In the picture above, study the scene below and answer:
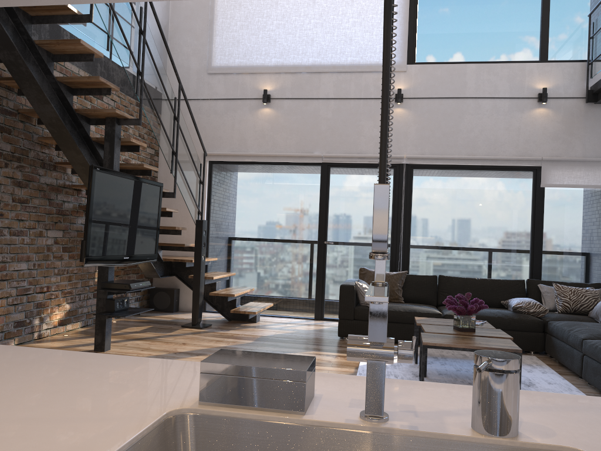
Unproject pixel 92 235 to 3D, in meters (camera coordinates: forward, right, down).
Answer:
(3.93, -1.57, 0.01)

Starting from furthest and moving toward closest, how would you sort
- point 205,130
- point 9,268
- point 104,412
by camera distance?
1. point 205,130
2. point 9,268
3. point 104,412

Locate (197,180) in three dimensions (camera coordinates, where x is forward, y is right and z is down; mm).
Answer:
(5945, -1177, -604)

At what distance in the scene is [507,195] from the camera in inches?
253

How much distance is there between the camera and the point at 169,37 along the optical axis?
281 inches

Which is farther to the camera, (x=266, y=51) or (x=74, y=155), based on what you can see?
(x=266, y=51)

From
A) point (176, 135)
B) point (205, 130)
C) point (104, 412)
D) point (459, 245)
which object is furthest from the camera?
point (205, 130)

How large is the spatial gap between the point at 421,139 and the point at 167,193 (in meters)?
3.23

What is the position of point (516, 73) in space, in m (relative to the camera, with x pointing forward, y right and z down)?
(6.35, 2.63, -1.95)

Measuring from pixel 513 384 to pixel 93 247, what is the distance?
365cm

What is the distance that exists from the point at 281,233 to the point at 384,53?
20.2 ft

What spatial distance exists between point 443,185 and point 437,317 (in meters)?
1.99

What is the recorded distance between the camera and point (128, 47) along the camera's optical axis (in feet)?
14.0

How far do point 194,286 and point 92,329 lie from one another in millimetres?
1139

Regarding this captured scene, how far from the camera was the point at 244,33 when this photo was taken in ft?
22.8

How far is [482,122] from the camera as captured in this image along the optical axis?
21.0 ft

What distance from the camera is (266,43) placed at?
22.6 ft

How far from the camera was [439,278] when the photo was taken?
602 cm

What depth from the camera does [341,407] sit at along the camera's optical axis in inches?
38.8

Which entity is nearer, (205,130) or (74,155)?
(74,155)

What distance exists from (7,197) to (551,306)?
5364 mm

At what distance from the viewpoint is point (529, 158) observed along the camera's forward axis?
6.26 m

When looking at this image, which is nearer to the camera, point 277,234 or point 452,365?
point 452,365
